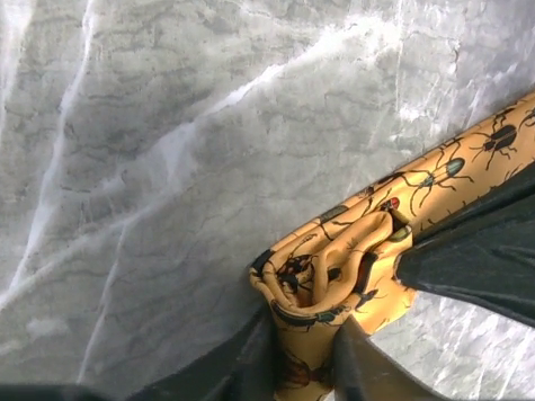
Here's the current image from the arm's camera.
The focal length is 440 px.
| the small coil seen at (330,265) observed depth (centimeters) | 15 |
